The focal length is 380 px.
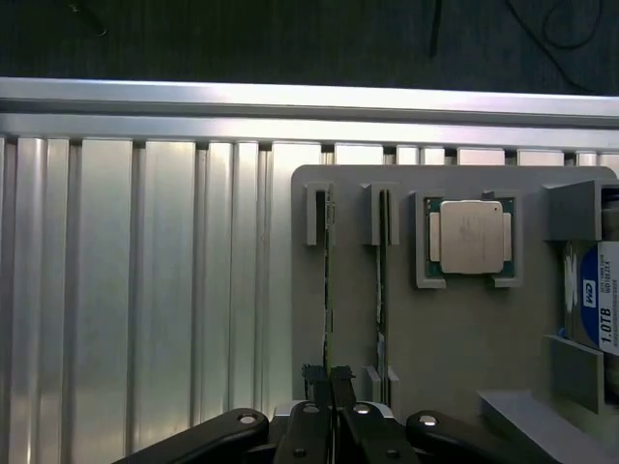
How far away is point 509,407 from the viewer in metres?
0.218

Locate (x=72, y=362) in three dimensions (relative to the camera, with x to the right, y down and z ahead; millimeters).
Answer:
(-147, 79, 235)

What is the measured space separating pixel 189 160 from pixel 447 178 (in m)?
0.163

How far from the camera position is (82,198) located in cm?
23.6

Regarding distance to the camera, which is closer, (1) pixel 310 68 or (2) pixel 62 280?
(2) pixel 62 280

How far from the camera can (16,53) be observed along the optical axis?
1.055 metres

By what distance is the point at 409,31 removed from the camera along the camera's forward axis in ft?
3.621

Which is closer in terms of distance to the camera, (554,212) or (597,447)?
(597,447)

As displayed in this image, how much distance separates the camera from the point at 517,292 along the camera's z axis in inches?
9.32

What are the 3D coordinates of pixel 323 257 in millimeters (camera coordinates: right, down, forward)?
(9, 13, 232)

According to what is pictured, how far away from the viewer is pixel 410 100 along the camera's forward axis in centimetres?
24.5

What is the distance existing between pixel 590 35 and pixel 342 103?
131.6cm

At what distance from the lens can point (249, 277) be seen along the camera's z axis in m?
0.239

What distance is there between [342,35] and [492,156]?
39.42 inches

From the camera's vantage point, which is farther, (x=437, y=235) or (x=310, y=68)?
(x=310, y=68)

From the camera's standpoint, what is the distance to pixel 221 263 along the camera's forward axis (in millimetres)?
239

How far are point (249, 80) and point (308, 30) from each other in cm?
22.6

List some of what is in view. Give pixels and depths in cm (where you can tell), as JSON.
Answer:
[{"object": "ram", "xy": [326, 281]}, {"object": "hard drive", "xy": [591, 304], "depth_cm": 21.0}, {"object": "ribbed metal table", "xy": [144, 291], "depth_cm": 23.7}, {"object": "square silver processor", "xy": [471, 238], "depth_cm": 22.3}, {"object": "grey end brackets", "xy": [314, 214], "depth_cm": 21.6}]
